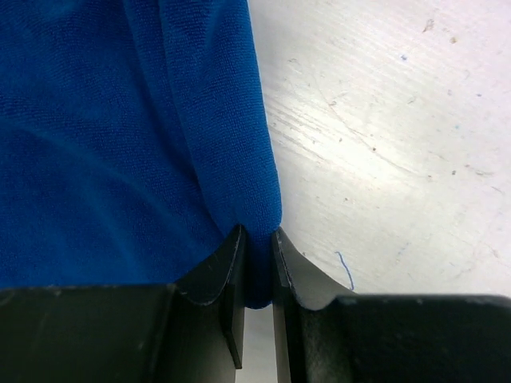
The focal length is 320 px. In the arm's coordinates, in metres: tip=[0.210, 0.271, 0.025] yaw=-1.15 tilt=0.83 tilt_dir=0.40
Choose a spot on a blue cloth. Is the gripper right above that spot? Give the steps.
Blue cloth: at (137, 155)
Going straight down, the gripper lands at: (258, 234)
Offset right in the picture ≈ -0.060 m
Offset up in the picture ≈ 0.038 m
Picture right, in the arm's axes = (cos(yaw), sin(yaw)) = (cos(-1.15), sin(-1.15)) = (0.408, -0.913)
Picture up, in the arm's axes = (-sin(yaw), cos(yaw)) = (0.913, 0.408)
Move = offset right · picture right + offset up · picture up = -0.060 · (0.408, -0.913) + 0.038 · (0.913, 0.408) = (0.010, 0.070) m
Goal = tip + move = (0.210, 0.271) + (0.010, 0.070) = (0.220, 0.341) m
Distance to move = √(0.010² + 0.070²) = 0.071 m
Lined up (within 0.02 m)? 0.071 ≥ 0.02, so no
